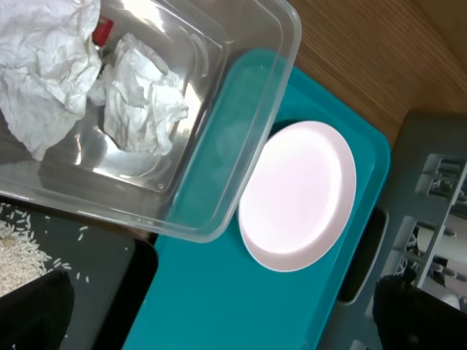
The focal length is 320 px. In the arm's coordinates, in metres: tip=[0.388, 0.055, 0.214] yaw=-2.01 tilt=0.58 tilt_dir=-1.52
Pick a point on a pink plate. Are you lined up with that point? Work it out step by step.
Pink plate: at (296, 204)
Going straight down, the gripper lands at: (101, 170)
Gap right in the image ≈ 0.235 m
Gap up in the image ≈ -0.064 m
Image right, in the arm's axes = (cos(yaw), sin(yaw)) = (cos(-2.01), sin(-2.01)) = (-0.425, -0.905)
Image up, in the arm's axes = (-sin(yaw), cos(yaw)) = (0.905, -0.425)
Move = gap right · image right + gap up · image up = 0.235 · (-0.425, -0.905) + (-0.064) · (0.905, -0.425) = (-0.158, -0.185) m
New position = tip + move = (0.388, 0.055) + (-0.158, -0.185) = (0.230, -0.130) m
Length of the move = √((-0.158)² + (-0.185)²) = 0.243 m
Lined up (within 0.02 m)? 0.243 ≥ 0.02, so no
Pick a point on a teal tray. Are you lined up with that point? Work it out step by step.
Teal tray: at (222, 304)
Going straight down, the gripper lands at: (101, 170)
Gap right in the image ≈ 0.126 m
Gap up in the image ≈ -0.174 m
Image right, in the arm's axes = (cos(yaw), sin(yaw)) = (cos(-2.01), sin(-2.01)) = (-0.425, -0.905)
Image up, in the arm's axes = (-sin(yaw), cos(yaw)) = (0.905, -0.425)
Move = gap right · image right + gap up · image up = 0.126 · (-0.425, -0.905) + (-0.174) · (0.905, -0.425) = (-0.211, -0.040) m
New position = tip + move = (0.388, 0.055) + (-0.211, -0.040) = (0.177, 0.015) m
Length of the move = √((-0.211)² + (-0.040)²) = 0.215 m
Lined up (within 0.02 m)? 0.215 ≥ 0.02, so no
